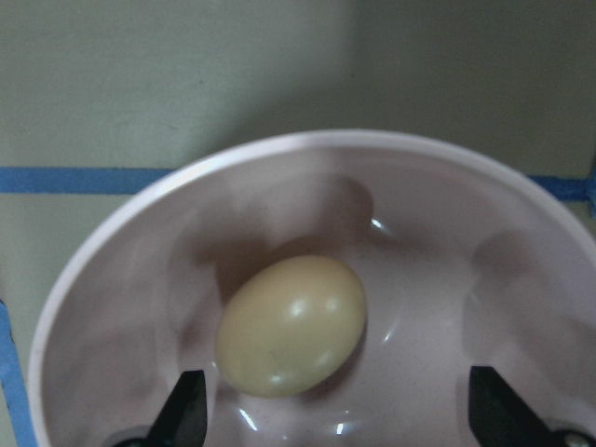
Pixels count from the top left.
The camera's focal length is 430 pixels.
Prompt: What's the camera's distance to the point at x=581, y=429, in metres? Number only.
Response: 0.118

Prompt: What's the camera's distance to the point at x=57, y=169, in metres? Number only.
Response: 0.156

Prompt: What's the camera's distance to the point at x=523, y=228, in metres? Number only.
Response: 0.105

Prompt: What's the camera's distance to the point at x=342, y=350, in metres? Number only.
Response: 0.142

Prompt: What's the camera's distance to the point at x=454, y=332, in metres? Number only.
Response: 0.159

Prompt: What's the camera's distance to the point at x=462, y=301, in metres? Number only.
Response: 0.154

